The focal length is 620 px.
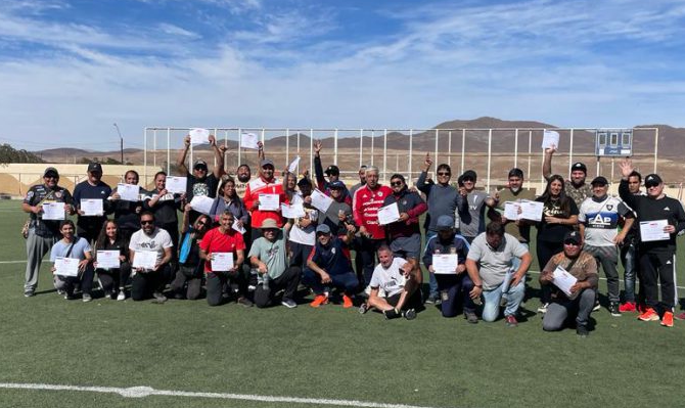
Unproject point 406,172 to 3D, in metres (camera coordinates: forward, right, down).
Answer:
(38.55, 3.95, -1.96)

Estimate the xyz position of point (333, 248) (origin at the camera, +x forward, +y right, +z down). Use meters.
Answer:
(9.48, -0.14, 0.70)

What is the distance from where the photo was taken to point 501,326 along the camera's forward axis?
8.08m

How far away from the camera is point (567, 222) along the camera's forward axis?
885 cm

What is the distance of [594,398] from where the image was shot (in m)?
5.48

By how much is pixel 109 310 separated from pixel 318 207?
11.7ft

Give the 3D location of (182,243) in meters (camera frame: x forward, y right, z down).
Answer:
(9.85, -2.59, 0.65)

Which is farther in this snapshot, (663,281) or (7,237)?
(7,237)

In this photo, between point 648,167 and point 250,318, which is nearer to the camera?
point 250,318

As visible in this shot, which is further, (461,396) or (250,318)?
(250,318)

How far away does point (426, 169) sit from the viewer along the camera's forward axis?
10076mm

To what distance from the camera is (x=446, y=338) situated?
7.38 metres

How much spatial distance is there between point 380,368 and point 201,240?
170 inches

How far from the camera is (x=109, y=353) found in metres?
6.49

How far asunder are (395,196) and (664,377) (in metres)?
4.37

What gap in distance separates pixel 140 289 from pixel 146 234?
88 cm

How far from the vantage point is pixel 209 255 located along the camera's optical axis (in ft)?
30.2

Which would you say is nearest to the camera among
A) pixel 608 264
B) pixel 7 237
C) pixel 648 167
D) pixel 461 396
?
pixel 461 396

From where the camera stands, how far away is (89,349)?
21.7 ft

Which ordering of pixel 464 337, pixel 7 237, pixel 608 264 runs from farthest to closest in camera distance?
1. pixel 7 237
2. pixel 608 264
3. pixel 464 337

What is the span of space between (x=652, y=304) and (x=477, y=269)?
241 centimetres

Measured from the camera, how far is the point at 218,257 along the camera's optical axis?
29.8 feet

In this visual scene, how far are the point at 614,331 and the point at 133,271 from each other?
6.86 meters
